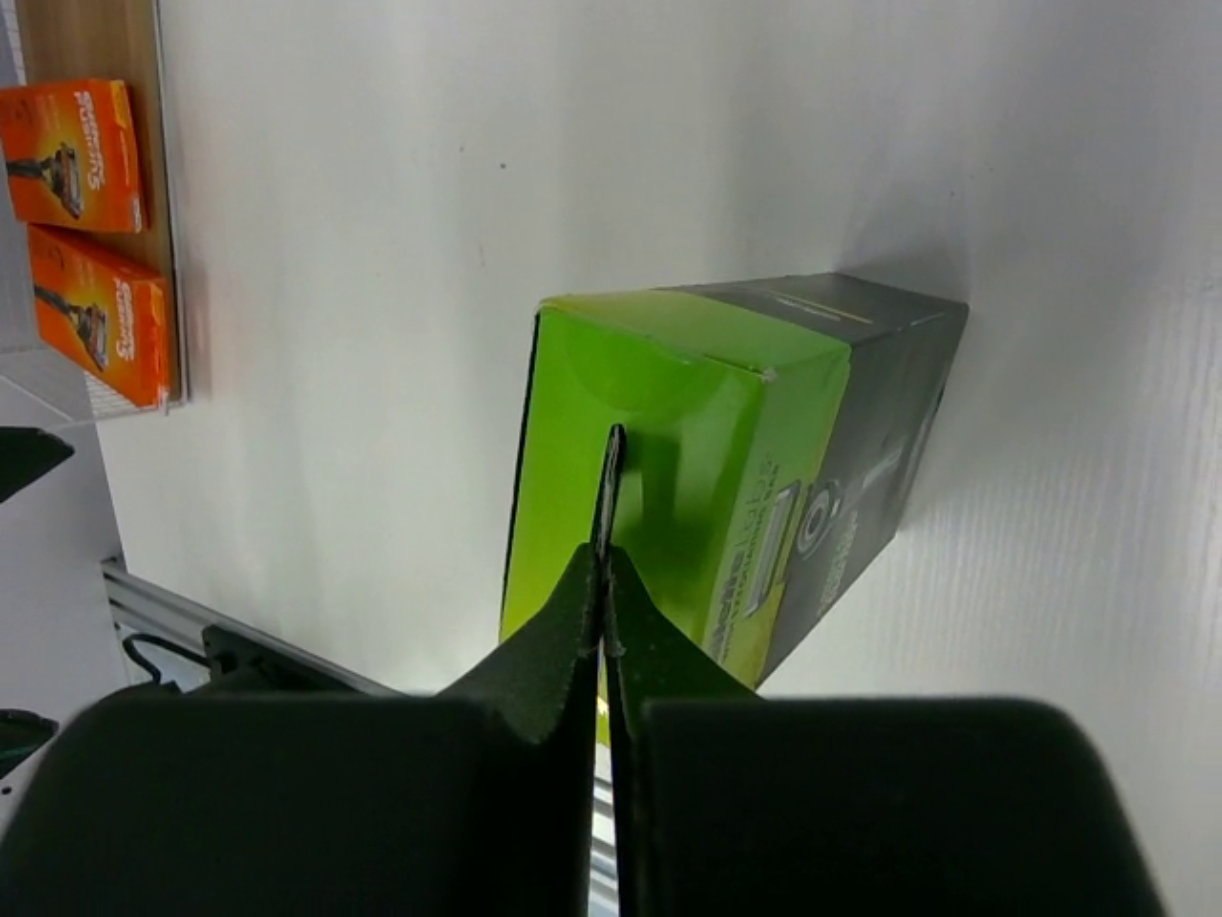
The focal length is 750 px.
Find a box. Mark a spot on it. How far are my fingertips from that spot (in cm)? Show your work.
Where the fingertips would meet: at (597, 564), depth ~ 14.9 cm
Box: at (65, 132), depth ~ 53.5 cm
Ahead = object depth - fingertip depth = 53.5 - 14.9 = 38.6 cm
Right of the fingertips ~ -39.1 cm
Down from the fingertips ~ -25.8 cm
Straight-line distance = sqrt(ahead**2 + right**2 + down**2) = sqrt(38.6**2 + (-39.1)**2 + (-25.8)**2) = 60.7 cm
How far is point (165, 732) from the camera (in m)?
0.033
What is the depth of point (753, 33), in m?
0.289
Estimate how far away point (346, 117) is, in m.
0.424
